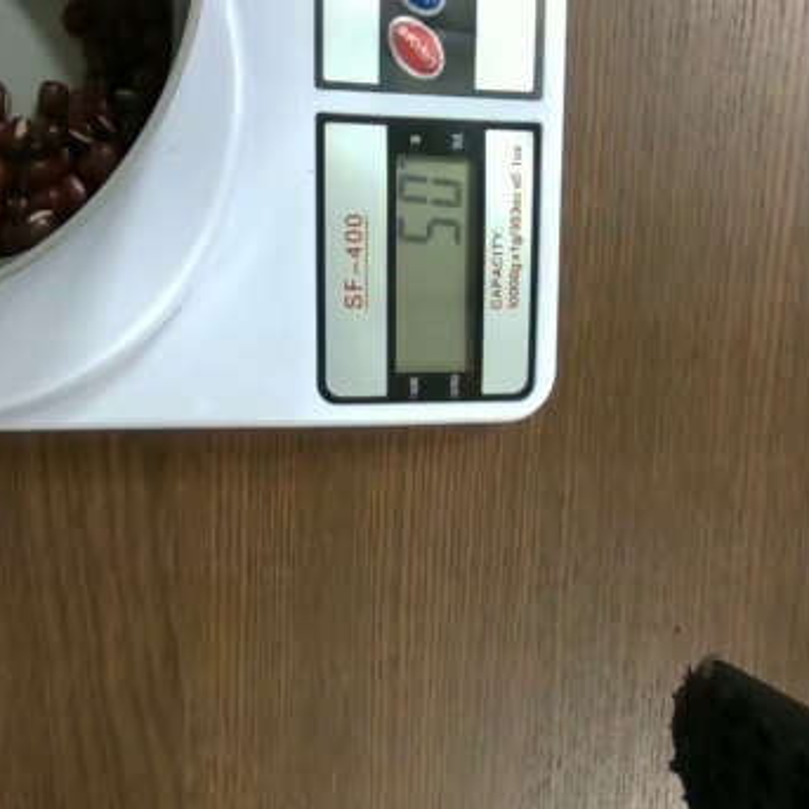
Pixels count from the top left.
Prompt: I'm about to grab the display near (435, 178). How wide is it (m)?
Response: About 0.019 metres.

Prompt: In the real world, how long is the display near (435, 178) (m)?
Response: About 0.052 metres.

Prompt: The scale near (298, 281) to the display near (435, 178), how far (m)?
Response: About 0.042 metres.

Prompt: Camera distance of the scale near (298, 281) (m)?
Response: About 0.183 metres.

